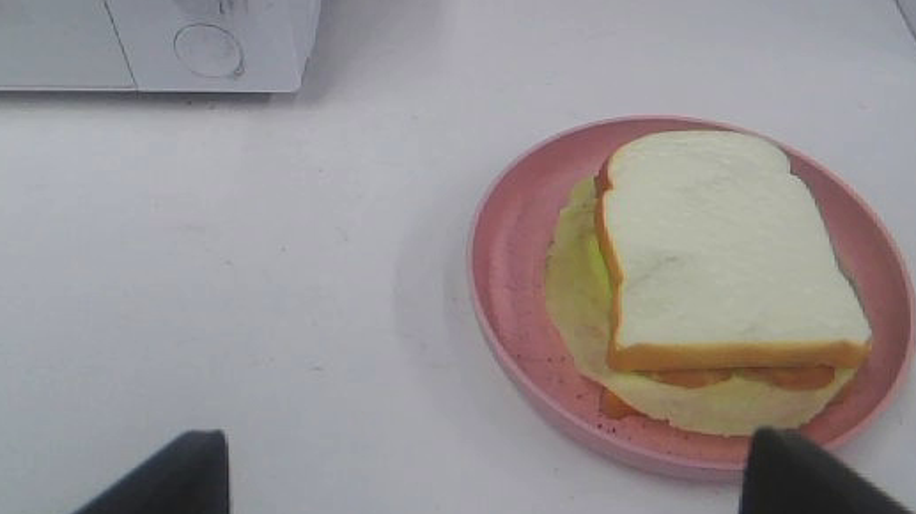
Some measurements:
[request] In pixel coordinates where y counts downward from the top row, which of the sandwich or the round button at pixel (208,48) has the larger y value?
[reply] the sandwich
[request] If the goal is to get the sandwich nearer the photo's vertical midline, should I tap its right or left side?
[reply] right
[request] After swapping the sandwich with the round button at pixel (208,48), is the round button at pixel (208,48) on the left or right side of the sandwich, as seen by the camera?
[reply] right
